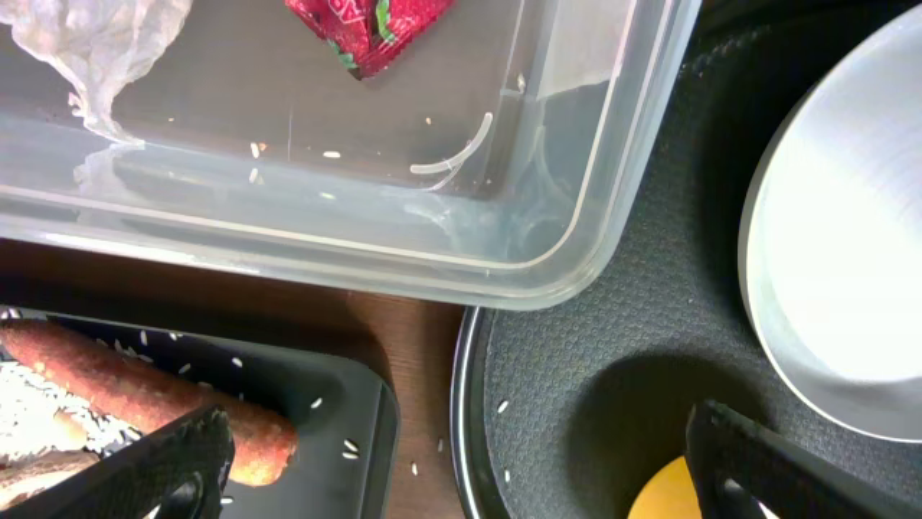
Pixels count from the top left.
What tool-frame translation puts the tip on the white tissue at (101, 38) in metres?

Left: 0.123 m / up: 0.071 m / forward: 0.104 m.

Please report the distance between the fingertips and the red wrapper. (Unit: metres)

0.139 m.

